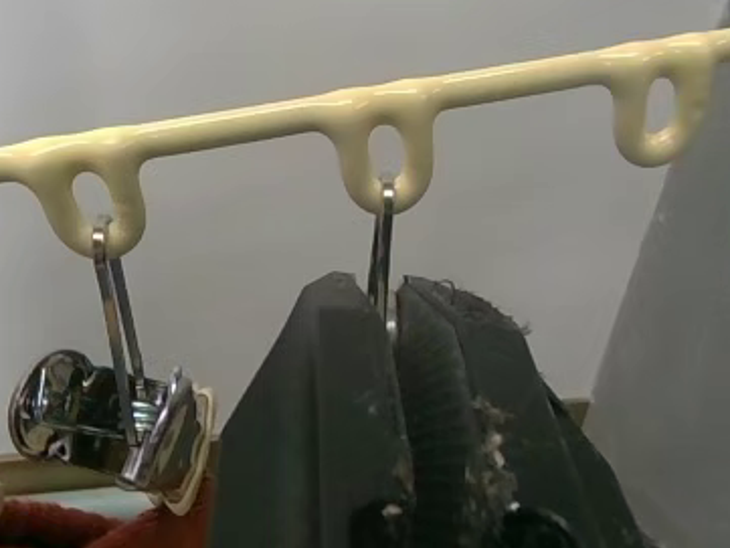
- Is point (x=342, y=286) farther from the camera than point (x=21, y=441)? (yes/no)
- no
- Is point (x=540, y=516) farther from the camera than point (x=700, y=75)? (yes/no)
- no
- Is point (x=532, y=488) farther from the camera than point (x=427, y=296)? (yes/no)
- no
